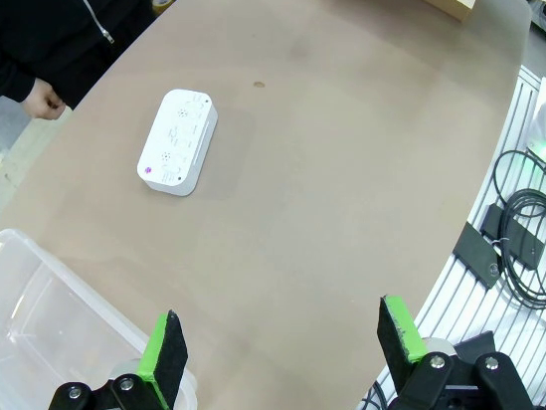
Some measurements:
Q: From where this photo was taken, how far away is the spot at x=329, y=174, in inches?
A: roughly 18.7 in
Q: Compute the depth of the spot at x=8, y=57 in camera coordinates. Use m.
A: roughly 0.506 m
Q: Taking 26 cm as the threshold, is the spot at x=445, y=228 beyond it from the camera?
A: yep
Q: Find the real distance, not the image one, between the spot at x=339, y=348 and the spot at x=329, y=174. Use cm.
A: roughly 22.6 cm
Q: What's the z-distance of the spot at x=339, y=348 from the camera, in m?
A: roughly 0.420 m
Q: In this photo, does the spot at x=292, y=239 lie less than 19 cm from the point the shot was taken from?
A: nope
